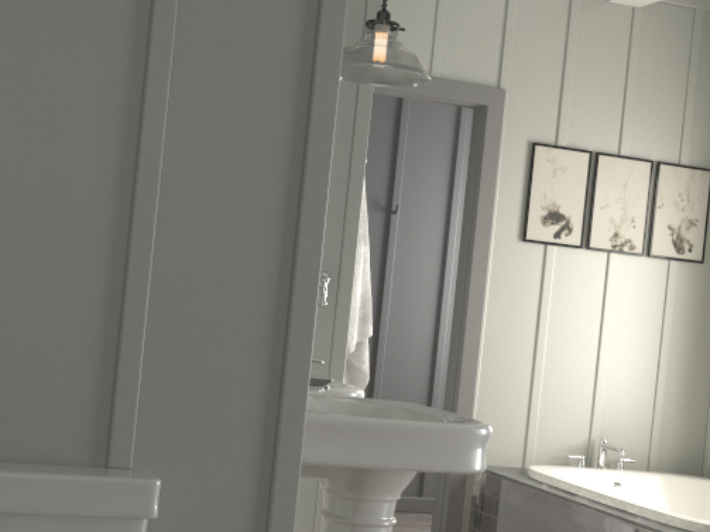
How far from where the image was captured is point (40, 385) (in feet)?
7.66

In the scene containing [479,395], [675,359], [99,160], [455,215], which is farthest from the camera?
[455,215]

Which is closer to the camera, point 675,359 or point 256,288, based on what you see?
point 256,288

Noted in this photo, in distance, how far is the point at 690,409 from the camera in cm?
618

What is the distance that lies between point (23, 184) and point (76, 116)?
0.54ft

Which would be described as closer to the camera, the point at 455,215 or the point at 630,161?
the point at 630,161

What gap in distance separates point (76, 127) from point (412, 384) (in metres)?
4.89

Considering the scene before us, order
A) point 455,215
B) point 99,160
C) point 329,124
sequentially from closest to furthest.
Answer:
point 99,160
point 329,124
point 455,215

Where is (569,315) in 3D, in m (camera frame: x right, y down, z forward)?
(1.01, 0.24, 5.94)

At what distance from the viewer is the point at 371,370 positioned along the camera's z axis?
6991mm

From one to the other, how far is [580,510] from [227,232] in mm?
2874

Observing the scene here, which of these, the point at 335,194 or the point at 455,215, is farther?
the point at 455,215

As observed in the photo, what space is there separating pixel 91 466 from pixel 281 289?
1.68 ft

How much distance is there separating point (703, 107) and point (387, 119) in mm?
1722

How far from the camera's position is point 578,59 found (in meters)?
5.94

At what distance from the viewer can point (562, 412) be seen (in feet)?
19.4

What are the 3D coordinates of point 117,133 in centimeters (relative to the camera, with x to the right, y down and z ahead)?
(-46, -25, 238)

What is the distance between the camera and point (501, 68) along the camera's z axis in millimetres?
5790

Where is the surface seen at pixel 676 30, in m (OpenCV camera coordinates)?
(1.55, -1.13, 6.13)

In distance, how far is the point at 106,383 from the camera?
2.38m

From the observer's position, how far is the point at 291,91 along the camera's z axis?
251 centimetres

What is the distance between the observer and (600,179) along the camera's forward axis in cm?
597

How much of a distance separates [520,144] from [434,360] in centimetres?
172
